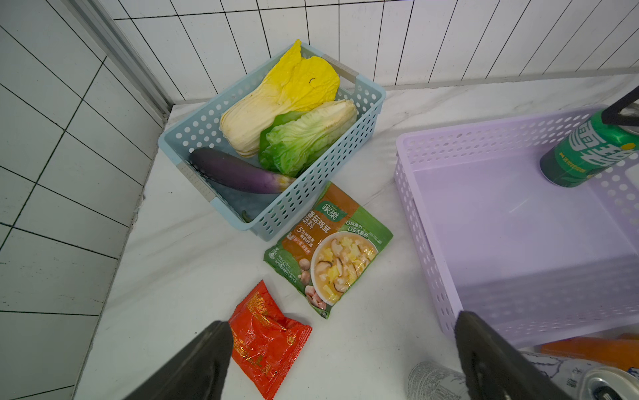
the red packet at pixel <269, 336> lateral displacement from the gripper axis ... left: 73 mm
the basket at pixel <529, 247> left-right offset from the gripper axis ... right: 287 mm
fingers-to-red packet at pixel <269, 336> vertical offset, tool frame ... down: 169 mm
the green snack packet at pixel <331, 246> separation from fingertips ... 227 mm
